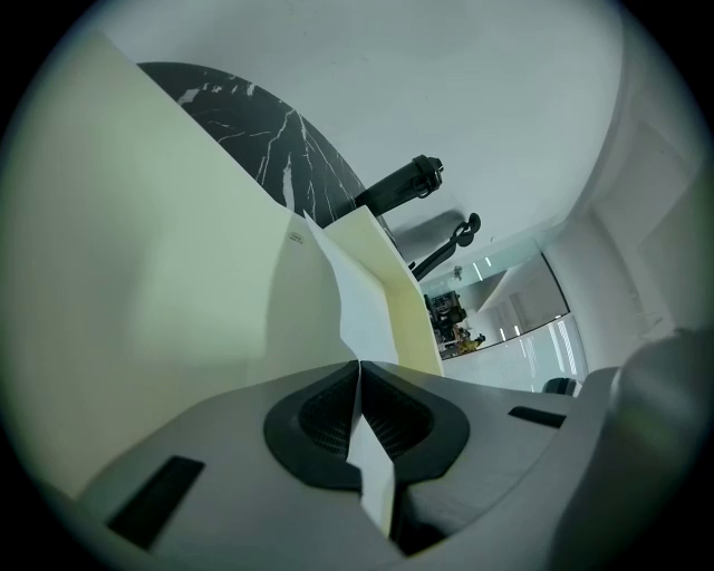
Of the sheet at pixel (355, 317) and the spot at (258, 344), the one farther from the camera is the sheet at pixel (355, 317).
Of the spot at (394, 332) and the spot at (377, 157), the one farther from the camera is the spot at (377, 157).
Of the spot at (399, 180) and the spot at (298, 136), the one farther from the camera is the spot at (399, 180).
